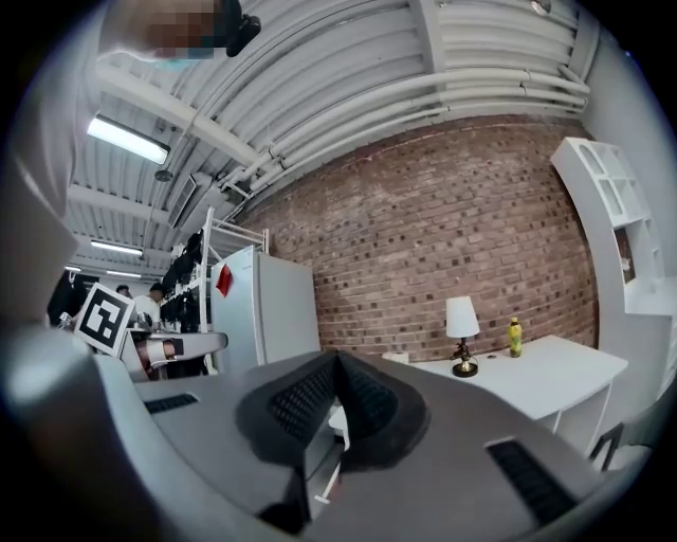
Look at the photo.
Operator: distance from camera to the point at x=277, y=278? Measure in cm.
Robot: 88.1
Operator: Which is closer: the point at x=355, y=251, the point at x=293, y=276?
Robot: point at x=293, y=276
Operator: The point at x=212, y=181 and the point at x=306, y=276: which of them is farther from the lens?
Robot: point at x=212, y=181
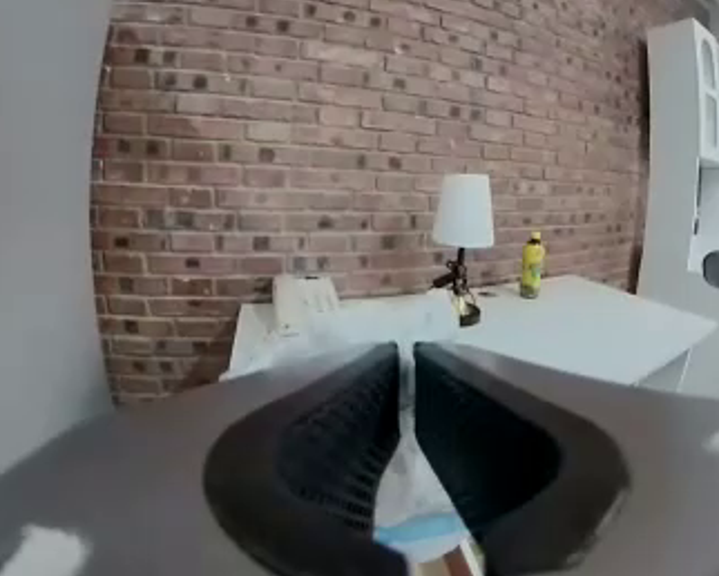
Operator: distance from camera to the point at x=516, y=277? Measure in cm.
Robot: 121.4
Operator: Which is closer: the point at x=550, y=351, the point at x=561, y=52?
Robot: point at x=550, y=351
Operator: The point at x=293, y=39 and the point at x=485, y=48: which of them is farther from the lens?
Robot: point at x=485, y=48
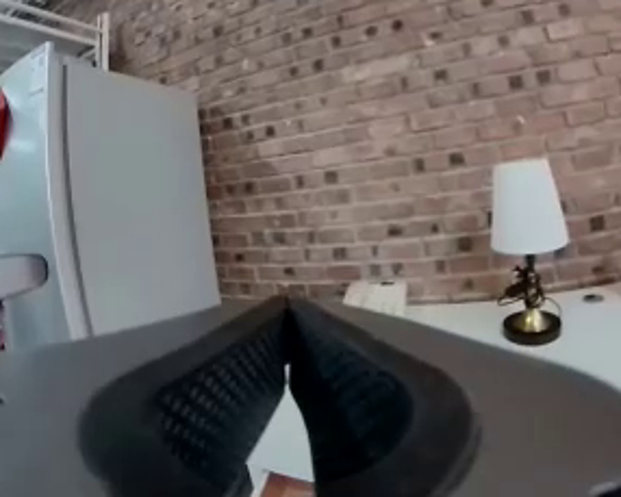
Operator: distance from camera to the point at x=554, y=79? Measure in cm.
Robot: 69.3
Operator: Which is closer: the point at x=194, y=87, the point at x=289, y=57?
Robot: point at x=289, y=57
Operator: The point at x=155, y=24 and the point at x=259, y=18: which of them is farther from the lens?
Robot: point at x=155, y=24
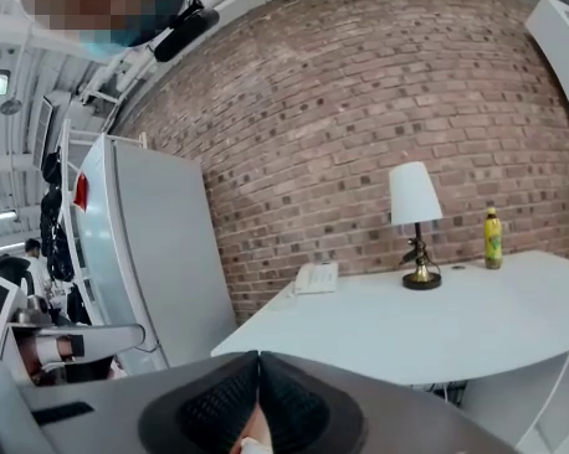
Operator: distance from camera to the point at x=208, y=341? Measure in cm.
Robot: 76.8
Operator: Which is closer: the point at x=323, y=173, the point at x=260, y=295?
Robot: point at x=323, y=173
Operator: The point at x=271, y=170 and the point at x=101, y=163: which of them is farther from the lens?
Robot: point at x=271, y=170
